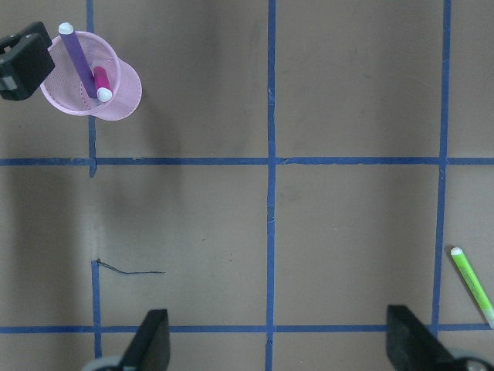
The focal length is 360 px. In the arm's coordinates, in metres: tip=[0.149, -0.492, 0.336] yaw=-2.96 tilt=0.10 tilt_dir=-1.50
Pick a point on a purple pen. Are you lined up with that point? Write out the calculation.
Purple pen: at (65, 30)
Where the gripper would land: (255, 223)
Error right in the picture ≈ -0.175 m
Error up in the picture ≈ 0.203 m
Picture right, in the arm's axes = (cos(yaw), sin(yaw)) = (cos(-2.96), sin(-2.96)) = (-0.984, -0.181)
Picture up, in the arm's axes = (-sin(yaw), cos(yaw)) = (0.181, -0.984)
Move = error right × picture right + error up × picture up = -0.175 × (-0.984, -0.181) + 0.203 × (0.181, -0.984) = (0.209, -0.168) m
Target = tip + move = (0.149, -0.492) + (0.209, -0.168) = (0.358, -0.660) m
Length of the move = √(0.209² + (-0.168)²) = 0.268 m
Lined up (within 0.02 m)? 0.268 ≥ 0.02, so no
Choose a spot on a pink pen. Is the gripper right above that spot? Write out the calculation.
Pink pen: at (103, 89)
Where the gripper would land: (255, 223)
Error right in the picture ≈ -0.167 m
Error up in the picture ≈ 0.165 m
Picture right, in the arm's axes = (cos(yaw), sin(yaw)) = (cos(-2.96), sin(-2.96)) = (-0.984, -0.181)
Picture up, in the arm's axes = (-sin(yaw), cos(yaw)) = (0.181, -0.984)
Move = error right × picture right + error up × picture up = -0.167 × (-0.984, -0.181) + 0.165 × (0.181, -0.984) = (0.194, -0.132) m
Target = tip + move = (0.149, -0.492) + (0.194, -0.132) = (0.343, -0.624) m
Length of the move = √(0.194² + (-0.132)²) = 0.235 m
Lined up (within 0.02 m)? 0.235 ≥ 0.02, so no
